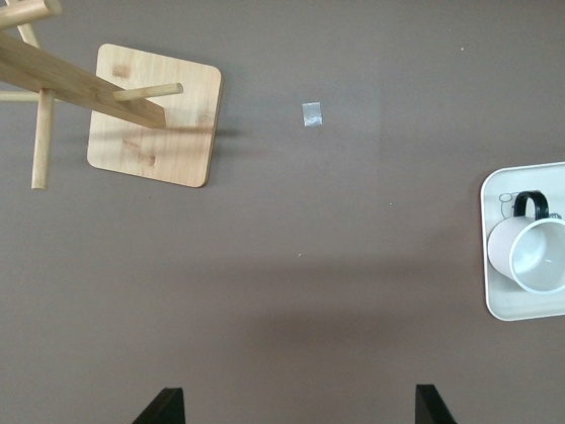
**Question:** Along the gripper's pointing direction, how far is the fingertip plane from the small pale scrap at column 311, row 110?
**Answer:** Something like 38.0 centimeters.

